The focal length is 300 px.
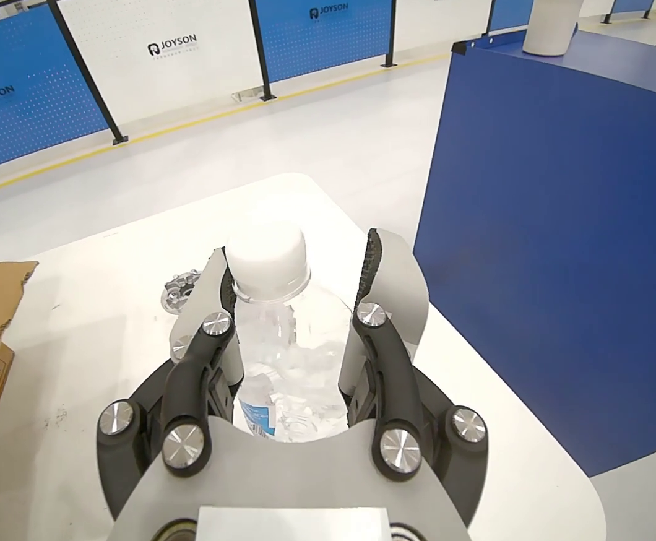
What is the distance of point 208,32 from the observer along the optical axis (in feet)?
7.050

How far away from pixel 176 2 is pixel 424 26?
8.126 ft

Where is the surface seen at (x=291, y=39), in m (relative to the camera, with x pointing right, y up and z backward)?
(-0.339, 2.061, -2.448)

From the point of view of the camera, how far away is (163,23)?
1.975 metres

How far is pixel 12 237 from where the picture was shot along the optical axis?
153.4 centimetres

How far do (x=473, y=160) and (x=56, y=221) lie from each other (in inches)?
85.73

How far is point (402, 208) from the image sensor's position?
1.474 metres

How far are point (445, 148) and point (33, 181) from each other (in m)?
2.908

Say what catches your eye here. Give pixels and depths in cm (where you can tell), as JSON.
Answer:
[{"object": "white cup", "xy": [557, 2], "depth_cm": 42.3}, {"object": "clear water bottle", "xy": [284, 355]}, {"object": "blue partition", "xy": [543, 205]}]

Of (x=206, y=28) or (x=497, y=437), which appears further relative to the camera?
(x=206, y=28)

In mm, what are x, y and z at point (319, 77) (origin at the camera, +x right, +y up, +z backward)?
(-117, 1976, -2878)

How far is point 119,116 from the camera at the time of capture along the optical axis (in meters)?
2.239

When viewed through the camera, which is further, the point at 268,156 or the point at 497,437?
the point at 268,156

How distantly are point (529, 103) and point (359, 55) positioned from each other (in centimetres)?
302.5

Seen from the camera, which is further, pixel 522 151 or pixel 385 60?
pixel 385 60

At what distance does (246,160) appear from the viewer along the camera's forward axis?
1.922 meters

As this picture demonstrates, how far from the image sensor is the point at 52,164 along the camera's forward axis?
84.99 inches

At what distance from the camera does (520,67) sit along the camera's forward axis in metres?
0.444
